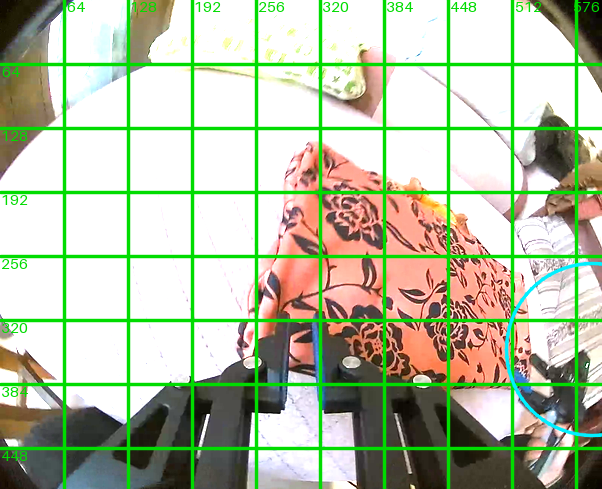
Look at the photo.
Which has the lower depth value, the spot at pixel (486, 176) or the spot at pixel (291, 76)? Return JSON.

{"answer": "spot at pixel (291, 76)"}

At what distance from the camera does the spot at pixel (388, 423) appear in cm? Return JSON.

{"answer_cm": 4.7}

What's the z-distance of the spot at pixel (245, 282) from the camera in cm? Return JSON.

{"answer_cm": 17.0}

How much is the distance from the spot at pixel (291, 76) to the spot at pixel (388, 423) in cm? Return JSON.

{"answer_cm": 56.5}

